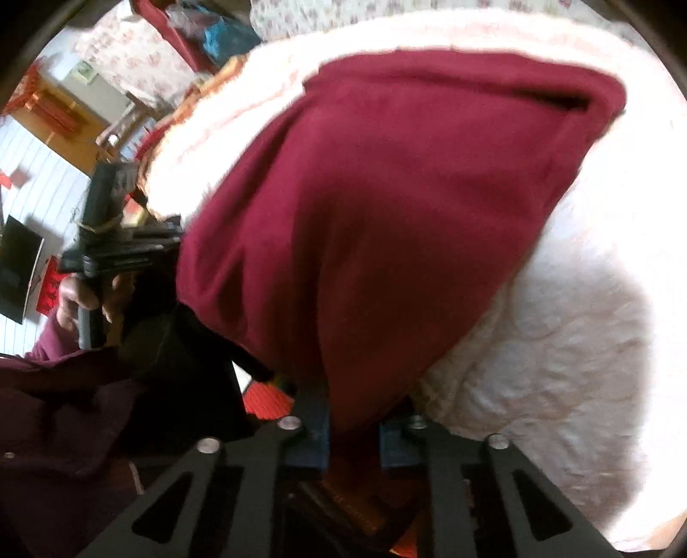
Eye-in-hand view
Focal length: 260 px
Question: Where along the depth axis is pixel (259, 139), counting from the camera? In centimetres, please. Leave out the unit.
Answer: 20.4

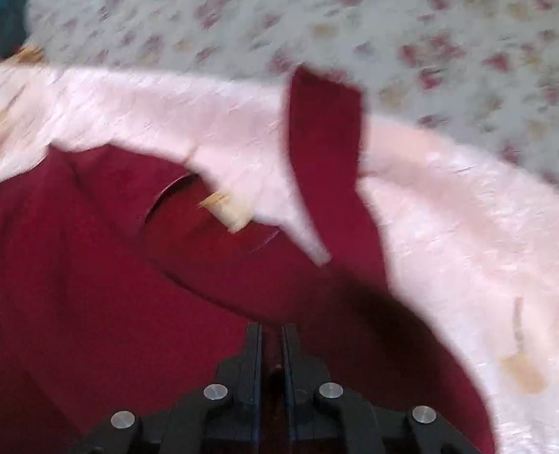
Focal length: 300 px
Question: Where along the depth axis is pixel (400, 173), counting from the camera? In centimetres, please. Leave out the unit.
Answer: 24.8

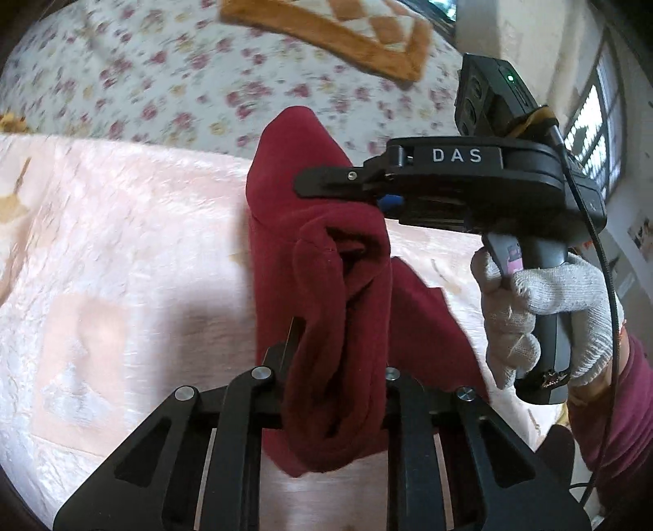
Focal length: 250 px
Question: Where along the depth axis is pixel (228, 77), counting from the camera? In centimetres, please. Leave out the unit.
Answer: 28.2

